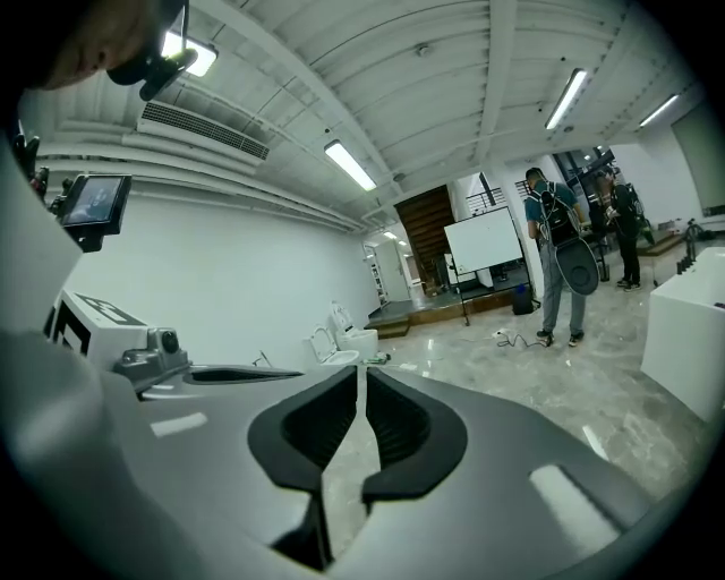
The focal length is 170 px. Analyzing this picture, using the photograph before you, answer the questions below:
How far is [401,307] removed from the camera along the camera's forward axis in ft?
14.183

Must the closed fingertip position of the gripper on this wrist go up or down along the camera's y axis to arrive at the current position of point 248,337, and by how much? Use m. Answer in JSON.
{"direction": "down", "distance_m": 0.535}

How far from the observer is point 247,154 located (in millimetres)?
1221

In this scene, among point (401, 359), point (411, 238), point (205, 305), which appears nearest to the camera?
point (205, 305)

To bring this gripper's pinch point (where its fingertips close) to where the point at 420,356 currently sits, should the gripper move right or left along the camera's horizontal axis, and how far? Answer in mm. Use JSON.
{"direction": "right", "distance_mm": 774}

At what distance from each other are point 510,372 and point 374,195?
3.602 m

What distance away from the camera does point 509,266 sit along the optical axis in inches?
173.08

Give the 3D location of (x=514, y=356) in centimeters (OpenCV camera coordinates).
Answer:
(153.2, 73.6, 131.3)

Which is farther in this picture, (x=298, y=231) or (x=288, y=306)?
(x=298, y=231)

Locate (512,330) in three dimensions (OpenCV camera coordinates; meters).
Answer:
(1.968, 0.616, 1.789)

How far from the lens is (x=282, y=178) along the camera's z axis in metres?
2.074

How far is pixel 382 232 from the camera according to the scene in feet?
16.669

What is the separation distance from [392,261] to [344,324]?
10.485ft

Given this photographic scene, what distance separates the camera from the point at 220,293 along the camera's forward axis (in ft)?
4.819

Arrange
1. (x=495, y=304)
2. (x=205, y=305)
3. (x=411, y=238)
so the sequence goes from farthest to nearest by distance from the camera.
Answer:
(x=411, y=238)
(x=495, y=304)
(x=205, y=305)

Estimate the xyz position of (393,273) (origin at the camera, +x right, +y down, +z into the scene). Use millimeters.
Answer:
(955, -320, 5319)

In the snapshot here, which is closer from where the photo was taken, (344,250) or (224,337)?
(224,337)

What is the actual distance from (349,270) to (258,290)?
2274 millimetres

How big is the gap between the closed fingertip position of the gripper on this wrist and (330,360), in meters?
1.977

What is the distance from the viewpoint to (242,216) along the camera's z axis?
187.0 cm

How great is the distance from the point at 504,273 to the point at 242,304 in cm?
523.7

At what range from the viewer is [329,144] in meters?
1.402

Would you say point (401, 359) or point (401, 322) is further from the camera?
point (401, 322)

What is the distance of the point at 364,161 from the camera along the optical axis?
2205 mm

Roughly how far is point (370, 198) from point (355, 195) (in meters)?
0.461

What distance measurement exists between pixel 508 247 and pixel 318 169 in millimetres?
3211

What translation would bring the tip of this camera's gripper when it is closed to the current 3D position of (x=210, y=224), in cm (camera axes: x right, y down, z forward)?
(-170.3, -71.0, 136.2)
